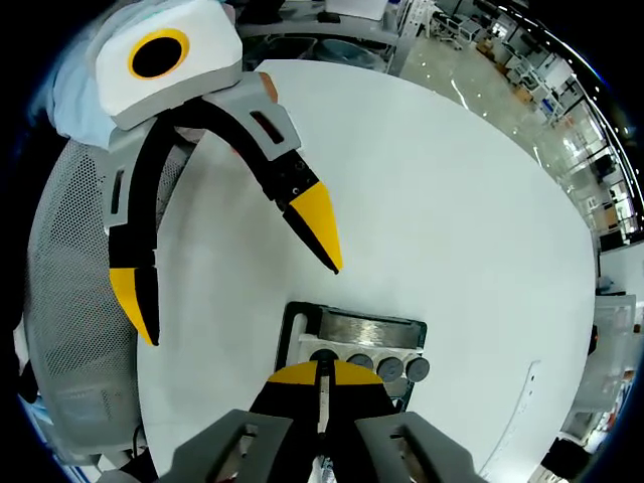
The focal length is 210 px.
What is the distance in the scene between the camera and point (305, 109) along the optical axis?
23.0 cm

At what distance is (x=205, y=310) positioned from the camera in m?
0.178

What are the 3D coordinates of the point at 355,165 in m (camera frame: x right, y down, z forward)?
(0.034, -0.100, 0.218)

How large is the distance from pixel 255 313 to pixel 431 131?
1.067 ft

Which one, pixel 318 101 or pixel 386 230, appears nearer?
pixel 386 230

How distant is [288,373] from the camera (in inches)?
3.38

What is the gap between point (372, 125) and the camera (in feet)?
0.762

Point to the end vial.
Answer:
[325, 357]

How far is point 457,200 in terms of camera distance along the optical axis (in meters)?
0.222

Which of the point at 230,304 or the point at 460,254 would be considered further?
the point at 460,254

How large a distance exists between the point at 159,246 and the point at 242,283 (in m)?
0.114

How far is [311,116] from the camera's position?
0.748 ft

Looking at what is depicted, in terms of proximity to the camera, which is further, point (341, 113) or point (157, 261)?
point (341, 113)

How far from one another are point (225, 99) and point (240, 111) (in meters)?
0.013

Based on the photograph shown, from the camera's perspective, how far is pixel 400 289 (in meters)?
0.196

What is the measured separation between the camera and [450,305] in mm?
198

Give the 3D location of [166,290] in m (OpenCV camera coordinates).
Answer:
(-0.168, 0.036, 0.177)

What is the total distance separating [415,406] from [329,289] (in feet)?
0.541
